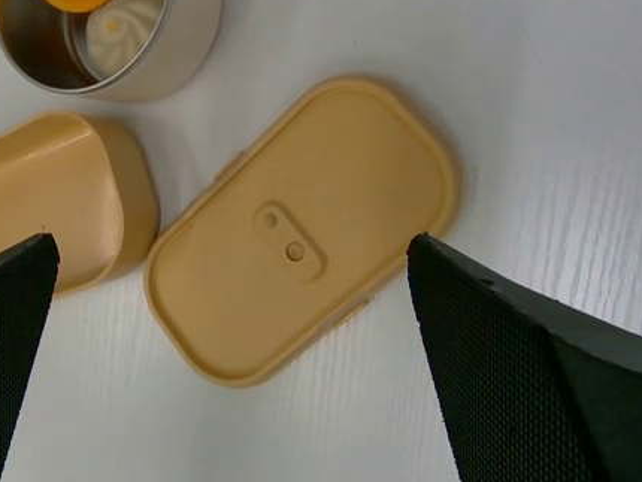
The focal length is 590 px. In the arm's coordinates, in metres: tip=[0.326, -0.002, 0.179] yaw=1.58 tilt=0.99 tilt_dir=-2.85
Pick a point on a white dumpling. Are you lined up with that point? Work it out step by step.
White dumpling: pixel (121, 24)
Spot straight below the gripper: (353, 221)
Gap right in the picture ≈ -0.116 m
Gap up in the picture ≈ 0.104 m
Picture right, in the arm's axes = (cos(yaw), sin(yaw)) = (cos(1.58), sin(1.58)) = (-0.009, 1.000)
Picture up, in the arm's axes = (-sin(yaw), cos(yaw)) = (-1.000, -0.009)
Move = gap right · picture right + gap up · picture up = -0.116 · (-0.009, 1.000) + 0.104 · (-1.000, -0.009) = (-0.103, -0.117) m
New position = tip + move = (0.326, -0.002) + (-0.103, -0.117) = (0.223, -0.119) m
Distance to move = √((-0.103)² + (-0.117)²) = 0.156 m
Lined up (within 0.02 m)? 0.156 ≥ 0.02, so no
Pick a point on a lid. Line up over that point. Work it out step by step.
Lid: pixel (308, 223)
Spot straight below the gripper: (353, 221)
Gap right in the picture ≈ -0.024 m
Gap up in the picture ≈ -0.001 m
Picture right, in the arm's axes = (cos(yaw), sin(yaw)) = (cos(1.58), sin(1.58)) = (-0.009, 1.000)
Picture up, in the arm's axes = (-sin(yaw), cos(yaw)) = (-1.000, -0.009)
Move = gap right · picture right + gap up · picture up = -0.024 · (-0.009, 1.000) + (-0.001) · (-1.000, -0.009) = (0.001, -0.024) m
New position = tip + move = (0.326, -0.002) + (0.001, -0.024) = (0.327, -0.026) m
Distance to move = √(0.001² + (-0.024)²) = 0.024 m
Lined up already (within 0.02 m)? 0.024 ≥ 0.02, so no
